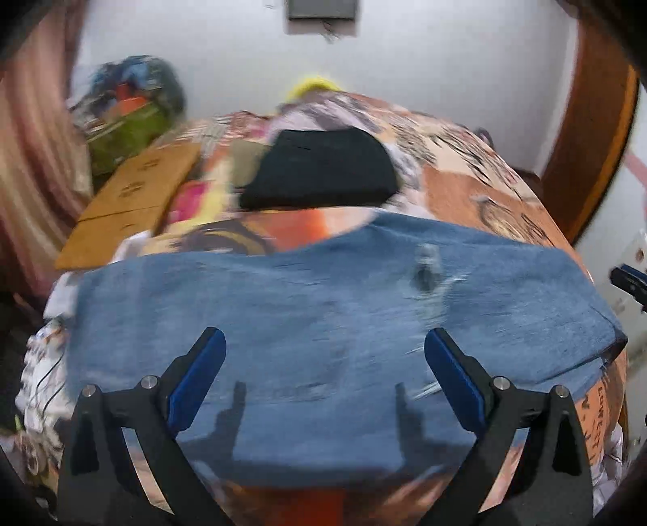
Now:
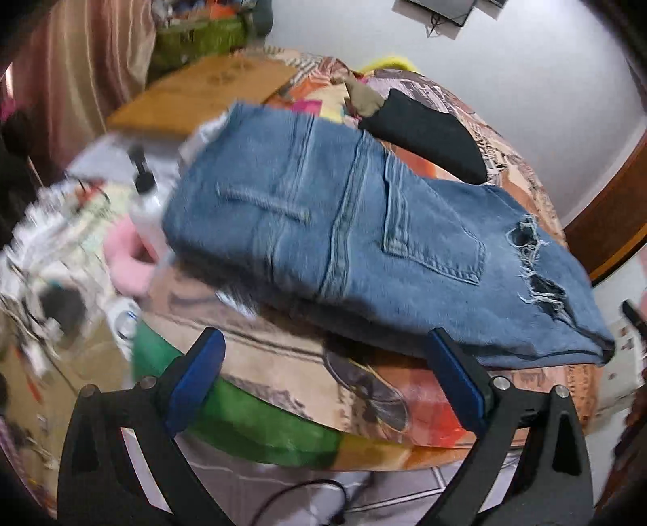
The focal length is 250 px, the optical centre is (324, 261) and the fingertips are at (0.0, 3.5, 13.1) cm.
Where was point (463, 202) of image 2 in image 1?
[334, 264]
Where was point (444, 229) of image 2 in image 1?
[280, 334]
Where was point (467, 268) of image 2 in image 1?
[309, 379]
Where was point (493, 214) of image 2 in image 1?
[379, 262]
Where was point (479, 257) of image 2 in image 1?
[333, 353]
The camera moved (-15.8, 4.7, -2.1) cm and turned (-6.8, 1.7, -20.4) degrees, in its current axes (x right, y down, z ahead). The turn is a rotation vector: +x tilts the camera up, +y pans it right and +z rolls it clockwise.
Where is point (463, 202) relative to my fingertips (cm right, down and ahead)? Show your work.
Match in image 1: (334, 264)
Lens distortion: too large to triangulate
Estimated depth ≈ 25.2 cm
Right of the camera ≈ 16.1 cm
Down from the camera ≈ -6.8 cm
From the fingertips = (right, down, depth) - fingertips = (16.1, -6.8, 25.2) - (0.0, 3.5, 13.1) = (16.1, -10.3, 12.1) cm
Between the fingers? no
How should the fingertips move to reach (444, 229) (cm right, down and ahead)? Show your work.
Match in image 1: (280, 334)
Lens distortion: small
With the camera's turn undone = (280, 334) rotated by (6.8, -1.7, 20.4) degrees = (256, 283)
Shift in x = 256 - 444 = -188 px
Pixels from centre = 256 - 324 = -68 px
Depth = (focal length * move right - pixels from centre * move ahead) / shift = (250 * (-15.8) - (-68) * (-2.1)) / (-188) = (-3950 - 142.8) / (-188) = -4092.8 / (-188) = 21.8 cm
Right of the camera ≈ 11.4 cm
Down from the camera ≈ -3.0 cm
From the fingertips = (right, down, depth) - fingertips = (11.4, -3.0, 21.8) - (0.0, 3.5, 13.1) = (11.4, -6.5, 8.7) cm
Between the fingers? no
